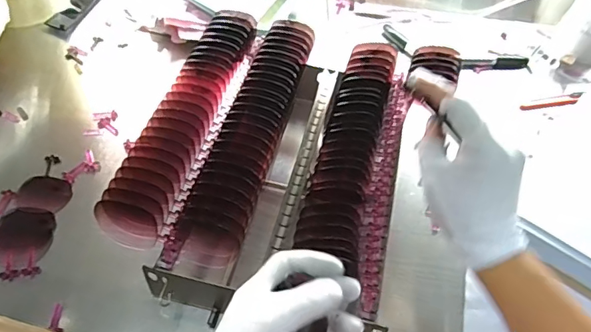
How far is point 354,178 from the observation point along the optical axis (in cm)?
42.6

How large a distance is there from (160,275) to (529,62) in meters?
0.619

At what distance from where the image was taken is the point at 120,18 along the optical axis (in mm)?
715

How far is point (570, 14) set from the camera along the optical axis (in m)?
0.740

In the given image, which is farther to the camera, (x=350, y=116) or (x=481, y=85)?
(x=481, y=85)

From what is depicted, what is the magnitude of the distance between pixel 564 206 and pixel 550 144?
104mm

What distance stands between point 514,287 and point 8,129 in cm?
61.4

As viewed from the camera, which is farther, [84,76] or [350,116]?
[84,76]

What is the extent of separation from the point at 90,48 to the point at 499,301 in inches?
23.78

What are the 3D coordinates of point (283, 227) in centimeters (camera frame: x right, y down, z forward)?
(-1.1, 5.6, 42.7)

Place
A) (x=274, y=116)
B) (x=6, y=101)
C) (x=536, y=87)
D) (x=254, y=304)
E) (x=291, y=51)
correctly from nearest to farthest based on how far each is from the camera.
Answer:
(x=254, y=304), (x=274, y=116), (x=291, y=51), (x=6, y=101), (x=536, y=87)

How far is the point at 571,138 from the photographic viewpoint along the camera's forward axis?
24.27 inches

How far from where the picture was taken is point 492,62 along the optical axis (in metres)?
0.705

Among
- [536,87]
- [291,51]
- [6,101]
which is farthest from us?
[536,87]

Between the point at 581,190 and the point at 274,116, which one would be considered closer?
the point at 274,116

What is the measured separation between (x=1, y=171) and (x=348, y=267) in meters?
0.507

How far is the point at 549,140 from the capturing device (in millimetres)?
615

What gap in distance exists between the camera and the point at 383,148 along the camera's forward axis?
464 millimetres

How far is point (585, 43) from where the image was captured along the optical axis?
28.31 inches

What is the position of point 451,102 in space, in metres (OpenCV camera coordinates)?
(0.108, -0.044, 0.330)

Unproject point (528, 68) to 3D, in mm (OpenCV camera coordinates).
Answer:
(347, -145, 714)

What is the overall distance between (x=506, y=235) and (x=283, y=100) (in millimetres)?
244

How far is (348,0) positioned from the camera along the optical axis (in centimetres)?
79.4
